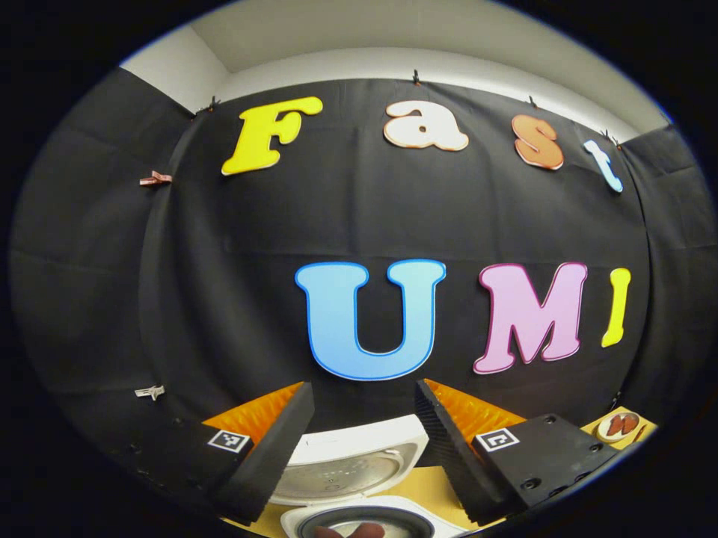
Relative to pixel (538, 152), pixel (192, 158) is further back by 8 centimeters.
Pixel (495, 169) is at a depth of 51 centimeters.
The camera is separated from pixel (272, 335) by 51 centimeters.
